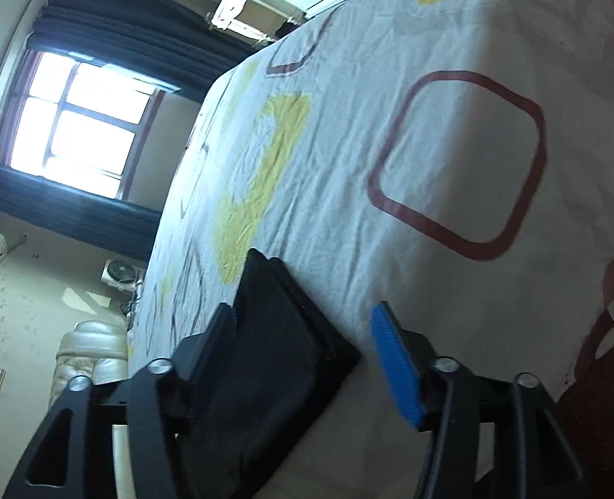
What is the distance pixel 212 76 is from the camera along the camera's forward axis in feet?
8.793

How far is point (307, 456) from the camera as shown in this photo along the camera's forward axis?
0.184 m

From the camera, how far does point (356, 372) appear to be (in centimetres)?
17.7

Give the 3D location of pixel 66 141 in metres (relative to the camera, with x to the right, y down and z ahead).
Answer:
(-2.795, -1.207, 2.406)

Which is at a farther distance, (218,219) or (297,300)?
(218,219)

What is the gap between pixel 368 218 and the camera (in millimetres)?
201

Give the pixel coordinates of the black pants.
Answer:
(263, 374)

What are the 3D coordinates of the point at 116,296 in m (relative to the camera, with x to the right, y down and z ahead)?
(-2.080, 0.543, 2.725)

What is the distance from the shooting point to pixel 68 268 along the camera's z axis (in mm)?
2526

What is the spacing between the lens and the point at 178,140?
294.2cm

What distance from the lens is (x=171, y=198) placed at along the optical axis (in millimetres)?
1401

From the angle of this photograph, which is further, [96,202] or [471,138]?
[96,202]

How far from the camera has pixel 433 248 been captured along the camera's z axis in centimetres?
15.7

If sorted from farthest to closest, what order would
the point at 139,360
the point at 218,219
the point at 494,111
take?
1. the point at 139,360
2. the point at 218,219
3. the point at 494,111

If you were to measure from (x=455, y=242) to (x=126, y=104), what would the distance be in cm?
365.4

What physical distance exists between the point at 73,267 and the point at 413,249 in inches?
142.80

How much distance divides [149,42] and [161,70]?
37.1 cm

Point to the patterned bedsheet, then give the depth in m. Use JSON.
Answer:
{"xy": [398, 143], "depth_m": 0.196}

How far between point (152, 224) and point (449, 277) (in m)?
3.433
